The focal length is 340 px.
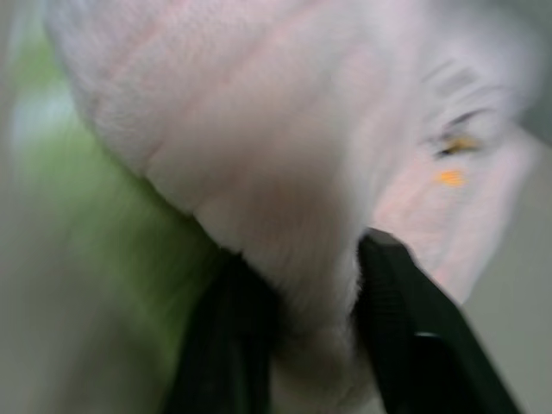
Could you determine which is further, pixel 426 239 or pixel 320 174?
pixel 426 239

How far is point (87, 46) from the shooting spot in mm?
62

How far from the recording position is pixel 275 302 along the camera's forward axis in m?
0.067

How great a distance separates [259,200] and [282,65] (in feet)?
0.086

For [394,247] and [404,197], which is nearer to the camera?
[394,247]

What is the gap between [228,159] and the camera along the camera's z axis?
60 millimetres

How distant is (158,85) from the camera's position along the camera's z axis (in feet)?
0.193

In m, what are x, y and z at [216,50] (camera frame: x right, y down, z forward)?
(-0.010, -0.028, 0.060)

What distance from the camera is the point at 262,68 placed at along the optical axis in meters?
0.062

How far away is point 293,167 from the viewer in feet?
0.205

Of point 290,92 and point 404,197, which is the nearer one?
point 290,92

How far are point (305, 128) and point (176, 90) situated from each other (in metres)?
0.024

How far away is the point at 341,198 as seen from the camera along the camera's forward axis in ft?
0.219

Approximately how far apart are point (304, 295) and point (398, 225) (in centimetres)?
5.0

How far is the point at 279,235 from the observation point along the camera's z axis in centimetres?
6.3

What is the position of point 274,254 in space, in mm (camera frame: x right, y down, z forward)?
(0, 9, 64)

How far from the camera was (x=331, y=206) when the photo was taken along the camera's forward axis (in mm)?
65

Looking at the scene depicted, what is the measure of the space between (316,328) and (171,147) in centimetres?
4.6

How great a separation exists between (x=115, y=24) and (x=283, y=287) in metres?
0.058

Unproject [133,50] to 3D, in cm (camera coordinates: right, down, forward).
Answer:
(-2.5, -2.8, 6.0)
